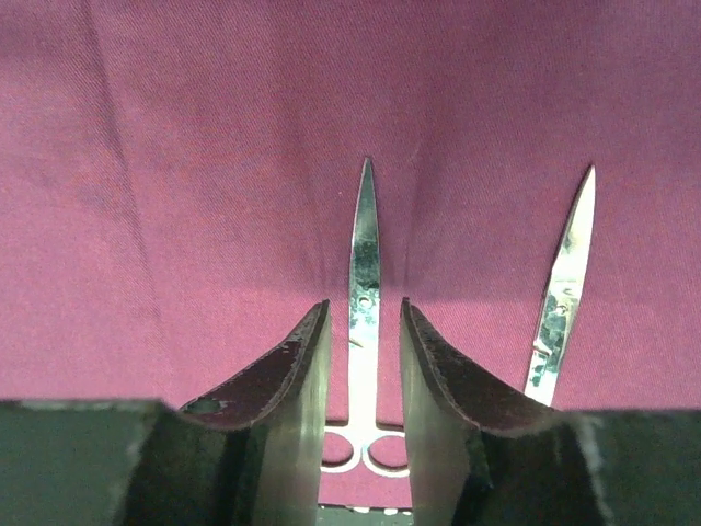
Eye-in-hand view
the depth at the point at column 666, row 351? -> Roughly 156mm.
distance from camera to the point at column 367, row 332? -> Roughly 165mm.
Check if the point at column 81, row 328 is closer to camera than the point at column 322, row 178. (Y/N) -> N.
Where along the depth axis is the point at column 584, row 401, counting from the camera? -> Roughly 171mm.
Say which is nearer to the lens: the point at column 333, row 57 or the point at column 611, row 406. -> The point at column 333, row 57.
For the log: distance between the point at column 367, row 332 and the point at column 611, row 406? -> Roughly 96mm.
